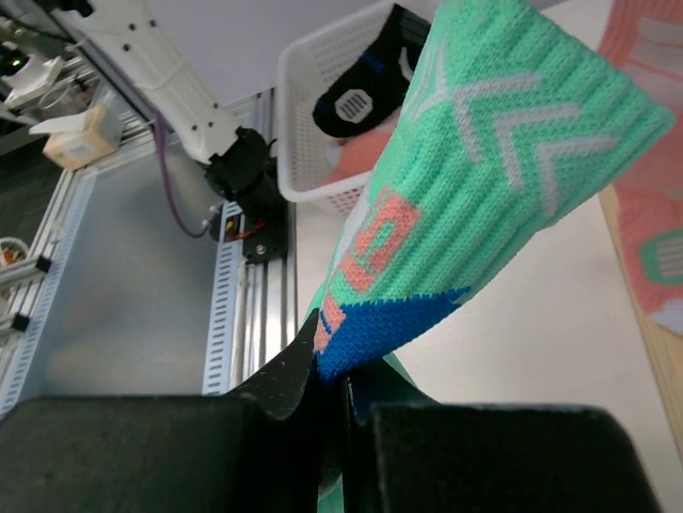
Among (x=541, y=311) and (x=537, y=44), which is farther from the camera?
(x=541, y=311)

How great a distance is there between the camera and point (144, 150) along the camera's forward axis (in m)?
0.876

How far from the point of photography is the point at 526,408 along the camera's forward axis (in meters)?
0.034

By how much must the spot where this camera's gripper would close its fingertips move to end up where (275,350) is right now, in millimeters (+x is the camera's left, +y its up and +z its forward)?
(77, -90, 364)

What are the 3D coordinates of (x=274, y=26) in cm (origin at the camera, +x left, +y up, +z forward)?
(11.6, 40.6, 72.0)

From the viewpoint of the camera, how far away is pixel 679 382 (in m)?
0.307

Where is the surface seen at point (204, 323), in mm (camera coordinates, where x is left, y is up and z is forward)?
(189, -87, 576)

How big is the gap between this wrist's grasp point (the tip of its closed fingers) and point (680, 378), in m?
0.308

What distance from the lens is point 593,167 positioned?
0.068m

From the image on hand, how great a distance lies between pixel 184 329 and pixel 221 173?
0.744 feet

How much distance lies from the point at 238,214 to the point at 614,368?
53.3 centimetres

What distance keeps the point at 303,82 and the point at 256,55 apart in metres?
0.152

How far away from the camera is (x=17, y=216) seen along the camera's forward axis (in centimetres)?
258.5

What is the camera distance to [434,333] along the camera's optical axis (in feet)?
1.483

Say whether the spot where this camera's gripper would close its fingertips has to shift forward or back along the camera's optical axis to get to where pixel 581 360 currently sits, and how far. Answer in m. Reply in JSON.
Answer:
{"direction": "forward", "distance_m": 0.237}

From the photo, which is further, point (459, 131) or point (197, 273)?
point (197, 273)

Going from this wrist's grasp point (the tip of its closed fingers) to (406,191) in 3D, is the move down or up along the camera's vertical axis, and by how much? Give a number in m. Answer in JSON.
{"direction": "up", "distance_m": 0.032}

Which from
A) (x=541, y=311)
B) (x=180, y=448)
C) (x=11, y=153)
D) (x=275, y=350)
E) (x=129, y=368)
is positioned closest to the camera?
(x=180, y=448)

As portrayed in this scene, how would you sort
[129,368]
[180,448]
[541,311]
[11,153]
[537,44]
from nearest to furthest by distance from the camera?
1. [180,448]
2. [537,44]
3. [541,311]
4. [129,368]
5. [11,153]

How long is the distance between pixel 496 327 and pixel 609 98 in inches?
15.62

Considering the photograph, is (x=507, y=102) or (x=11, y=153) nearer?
(x=507, y=102)

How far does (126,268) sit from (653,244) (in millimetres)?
713

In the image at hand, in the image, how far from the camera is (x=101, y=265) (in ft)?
2.395

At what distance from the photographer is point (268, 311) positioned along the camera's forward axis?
54.7 centimetres

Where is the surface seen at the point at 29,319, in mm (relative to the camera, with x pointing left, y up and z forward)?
(551, -104, 729)

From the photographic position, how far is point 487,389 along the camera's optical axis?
404 mm

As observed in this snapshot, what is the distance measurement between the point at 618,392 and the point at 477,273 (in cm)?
37.6
